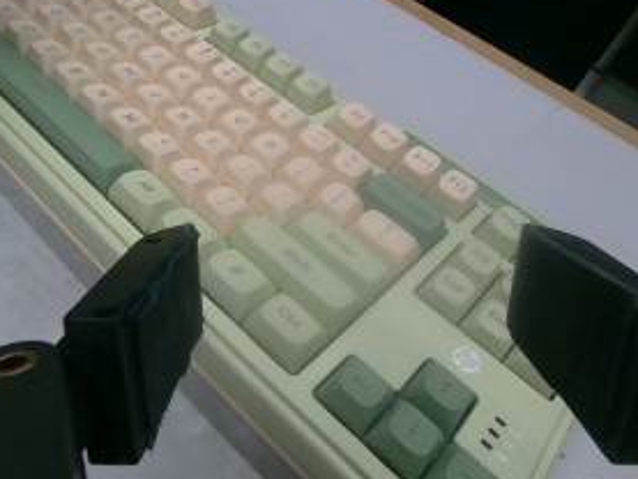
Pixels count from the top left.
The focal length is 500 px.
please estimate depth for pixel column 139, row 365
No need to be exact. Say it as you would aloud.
Seven centimetres
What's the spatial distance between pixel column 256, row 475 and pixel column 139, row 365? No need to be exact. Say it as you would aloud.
Nine centimetres
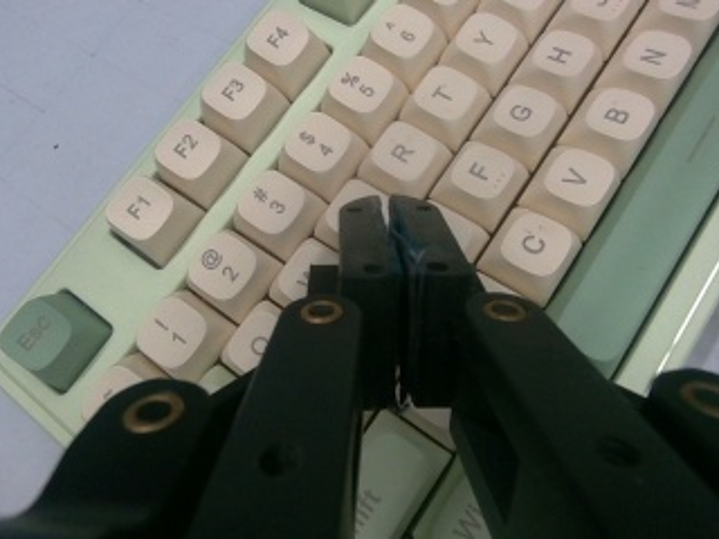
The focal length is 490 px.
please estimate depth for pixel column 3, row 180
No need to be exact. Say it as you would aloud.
Eighteen centimetres
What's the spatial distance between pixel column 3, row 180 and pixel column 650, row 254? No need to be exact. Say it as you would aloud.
Twenty-one centimetres
